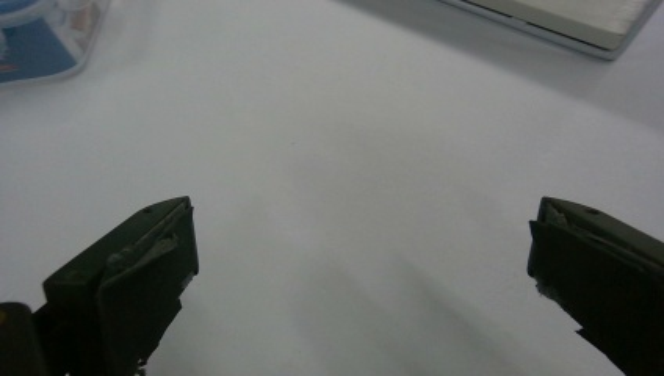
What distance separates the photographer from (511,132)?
172mm

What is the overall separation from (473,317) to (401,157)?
0.253ft

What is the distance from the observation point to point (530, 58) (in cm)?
20.3

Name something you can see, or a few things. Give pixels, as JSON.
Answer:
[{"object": "container", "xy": [43, 36]}]

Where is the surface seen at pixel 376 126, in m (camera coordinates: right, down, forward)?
(0.024, -0.032, 0.178)

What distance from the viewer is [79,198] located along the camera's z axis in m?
0.158

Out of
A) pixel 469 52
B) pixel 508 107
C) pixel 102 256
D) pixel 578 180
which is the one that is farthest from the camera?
pixel 469 52

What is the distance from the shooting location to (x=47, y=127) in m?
0.183

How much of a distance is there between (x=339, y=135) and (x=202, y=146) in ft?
0.229

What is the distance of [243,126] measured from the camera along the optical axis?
18.0 centimetres

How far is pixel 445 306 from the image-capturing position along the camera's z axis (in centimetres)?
12.6

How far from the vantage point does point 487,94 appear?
0.617 feet

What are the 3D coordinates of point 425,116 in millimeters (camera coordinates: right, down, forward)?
(50, -38, 180)

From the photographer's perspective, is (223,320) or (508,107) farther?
(508,107)

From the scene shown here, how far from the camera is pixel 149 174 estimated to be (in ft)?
0.538

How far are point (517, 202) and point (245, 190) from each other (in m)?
0.123

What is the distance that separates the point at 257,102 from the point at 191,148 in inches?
1.73

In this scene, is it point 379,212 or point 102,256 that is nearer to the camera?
point 102,256
